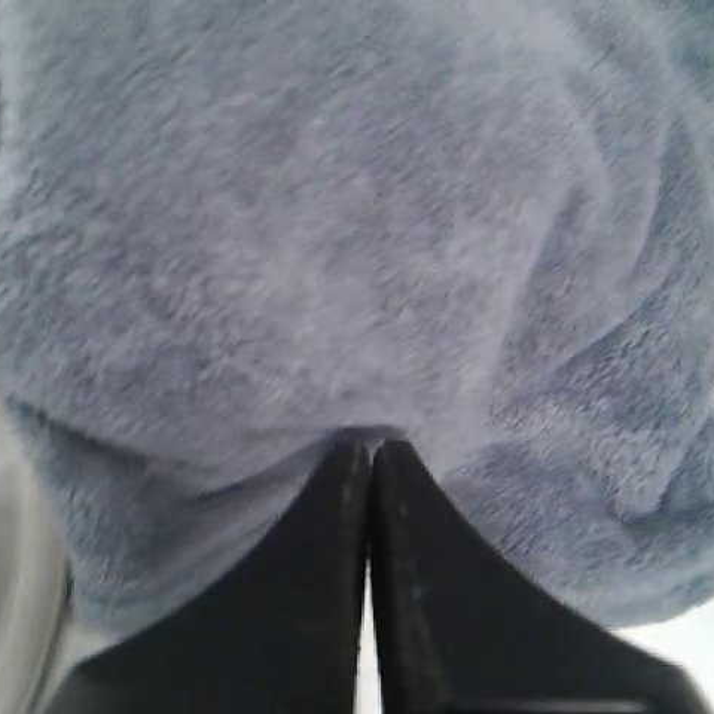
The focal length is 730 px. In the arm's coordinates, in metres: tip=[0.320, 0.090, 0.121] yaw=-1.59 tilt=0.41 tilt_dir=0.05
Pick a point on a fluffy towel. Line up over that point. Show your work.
Fluffy towel: at (267, 226)
Where the gripper would land: (369, 445)
Gap right in the picture ≈ -0.022 m
Gap up in the picture ≈ 0.056 m
Picture right, in the arm's axes = (cos(yaw), sin(yaw)) = (cos(-1.59), sin(-1.59)) = (-0.019, -1.000)
Picture up, in the arm's axes = (-sin(yaw), cos(yaw)) = (1.000, -0.019)
Move = gap right × picture right + gap up × picture up = -0.022 × (-0.019, -1.000) + 0.056 × (1.000, -0.019) = (0.056, 0.021) m
Goal = tip + move = (0.320, 0.090) + (0.056, 0.021) = (0.376, 0.111) m
Distance to move = √(0.056² + 0.021²) = 0.060 m
Lined up before moving (within 0.02 m)? 0.060 ≥ 0.02, so no
